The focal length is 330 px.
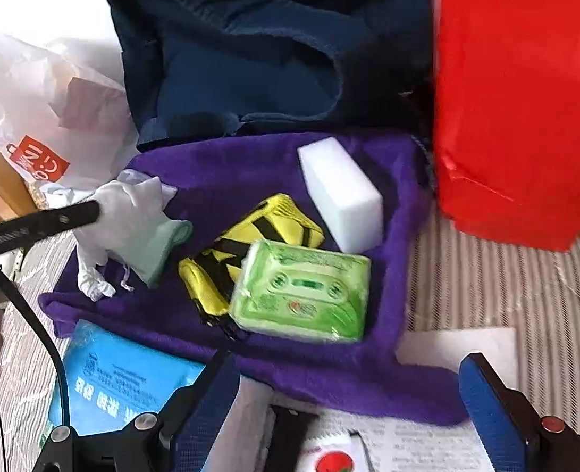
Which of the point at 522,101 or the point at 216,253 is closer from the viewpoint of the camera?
the point at 522,101

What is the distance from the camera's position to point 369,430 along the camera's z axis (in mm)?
161

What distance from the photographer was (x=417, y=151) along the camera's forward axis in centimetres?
24.2

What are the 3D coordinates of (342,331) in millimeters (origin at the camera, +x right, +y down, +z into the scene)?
(28, 53, 176)

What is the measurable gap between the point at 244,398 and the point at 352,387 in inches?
2.29

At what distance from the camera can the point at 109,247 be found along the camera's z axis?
0.286m

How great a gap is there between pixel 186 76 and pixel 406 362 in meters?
0.387

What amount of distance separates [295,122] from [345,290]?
15.4cm

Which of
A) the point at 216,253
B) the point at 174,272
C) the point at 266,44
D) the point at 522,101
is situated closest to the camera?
the point at 522,101

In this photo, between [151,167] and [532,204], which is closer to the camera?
[532,204]

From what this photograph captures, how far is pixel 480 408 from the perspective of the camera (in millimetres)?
76

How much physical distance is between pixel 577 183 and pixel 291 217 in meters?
0.195

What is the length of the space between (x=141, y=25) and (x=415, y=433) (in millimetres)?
496

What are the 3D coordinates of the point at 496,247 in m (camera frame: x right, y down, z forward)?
(0.151, 0.006, 0.207)

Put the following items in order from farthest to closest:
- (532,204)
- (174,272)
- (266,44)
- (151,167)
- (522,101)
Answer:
(151,167) > (266,44) > (174,272) > (532,204) > (522,101)

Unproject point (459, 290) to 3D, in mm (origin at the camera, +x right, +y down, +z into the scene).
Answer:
(113, 36, 197)

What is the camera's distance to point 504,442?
0.058 m

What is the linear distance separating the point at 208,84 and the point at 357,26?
200 millimetres

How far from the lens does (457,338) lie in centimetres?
17.4

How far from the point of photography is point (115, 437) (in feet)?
0.205

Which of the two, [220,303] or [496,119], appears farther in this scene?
[220,303]

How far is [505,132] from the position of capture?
141 mm

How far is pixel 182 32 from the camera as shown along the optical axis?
329 millimetres
